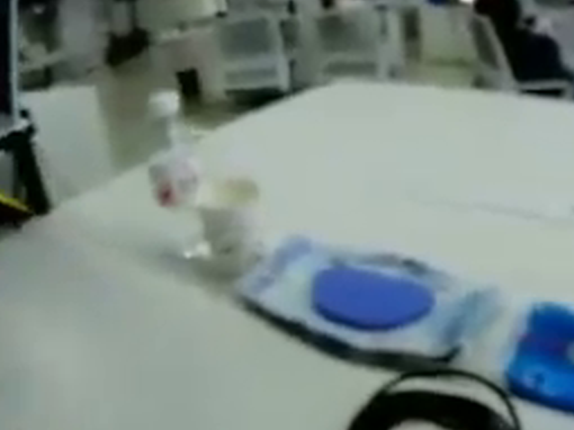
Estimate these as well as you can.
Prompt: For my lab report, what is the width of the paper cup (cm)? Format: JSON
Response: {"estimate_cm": 5.2}

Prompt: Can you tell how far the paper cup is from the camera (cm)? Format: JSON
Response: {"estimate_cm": 46.6}

